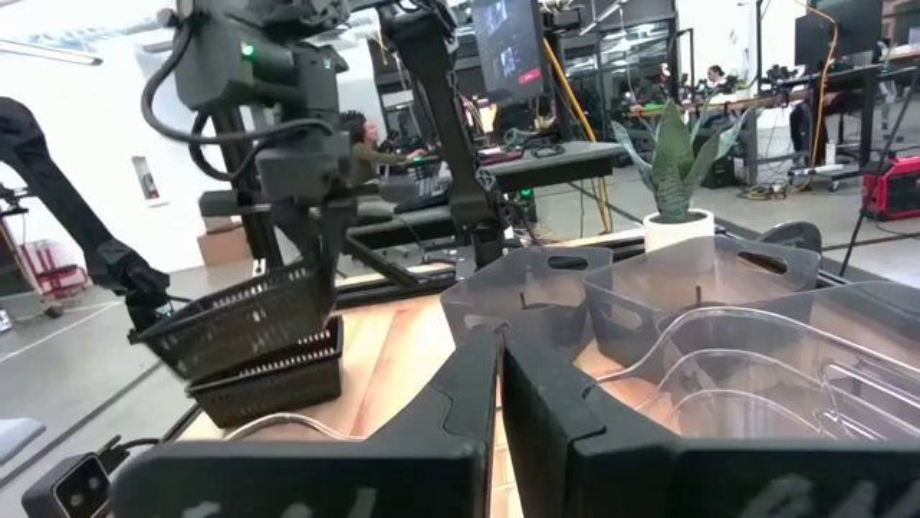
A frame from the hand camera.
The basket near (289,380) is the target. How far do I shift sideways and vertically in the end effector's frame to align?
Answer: left by 7.3in / down by 9.0in
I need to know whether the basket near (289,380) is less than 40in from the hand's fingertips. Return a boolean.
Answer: true
